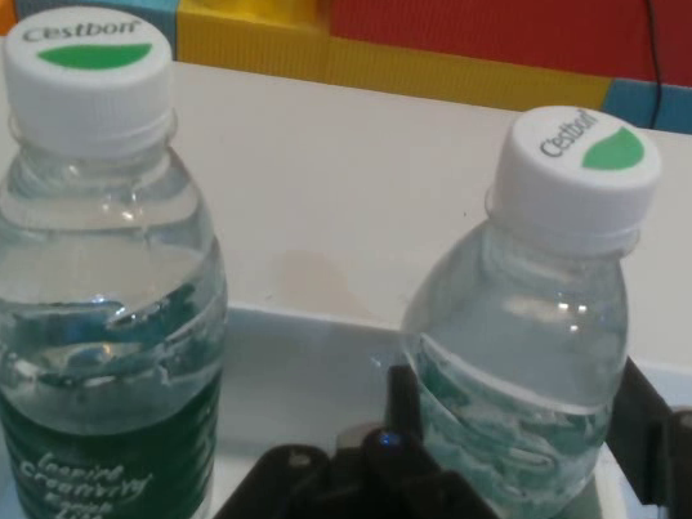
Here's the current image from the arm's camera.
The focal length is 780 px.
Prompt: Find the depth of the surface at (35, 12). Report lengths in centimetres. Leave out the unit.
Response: 76.8

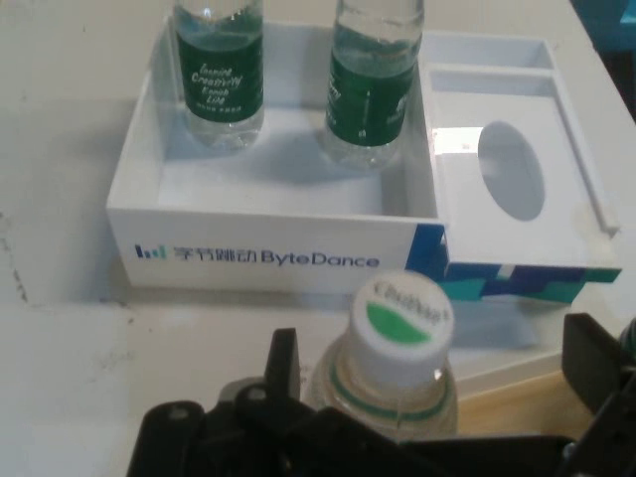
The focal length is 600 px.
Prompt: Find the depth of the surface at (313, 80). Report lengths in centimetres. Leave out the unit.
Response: 50.6

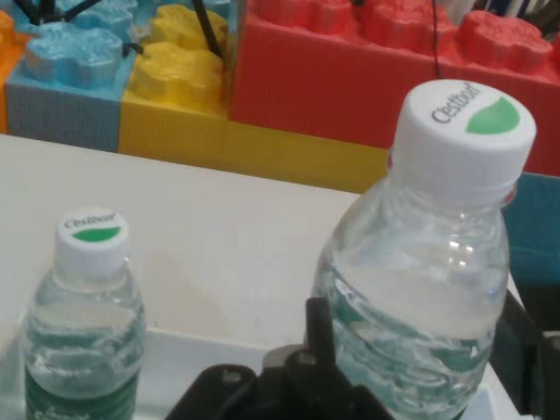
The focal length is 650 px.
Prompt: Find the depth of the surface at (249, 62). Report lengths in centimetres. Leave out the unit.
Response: 89.1

